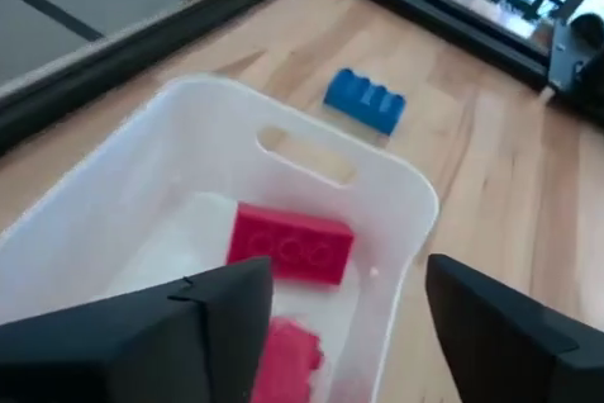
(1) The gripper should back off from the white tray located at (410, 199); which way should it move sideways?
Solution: left
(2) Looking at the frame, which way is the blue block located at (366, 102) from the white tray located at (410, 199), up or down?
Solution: up
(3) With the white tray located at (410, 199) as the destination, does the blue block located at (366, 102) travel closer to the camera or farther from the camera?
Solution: closer
